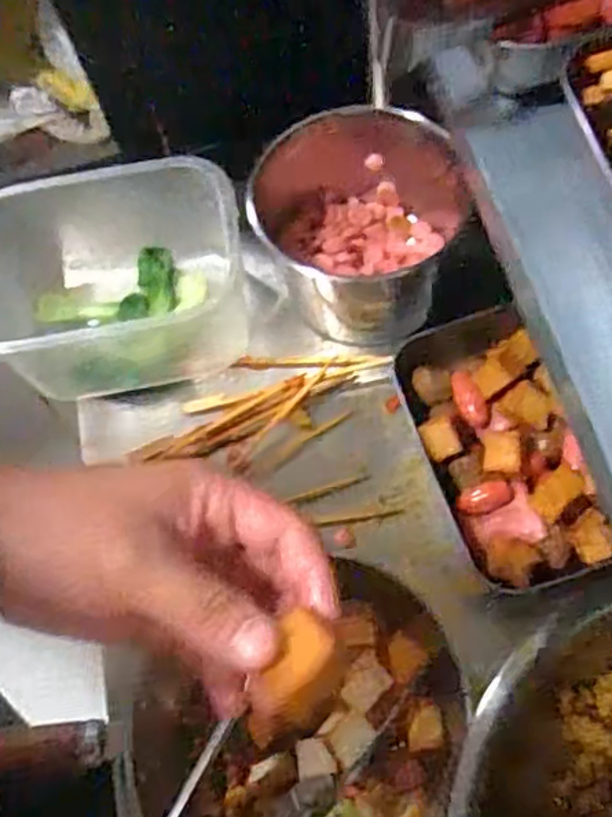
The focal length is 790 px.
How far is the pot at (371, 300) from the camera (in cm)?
60.7
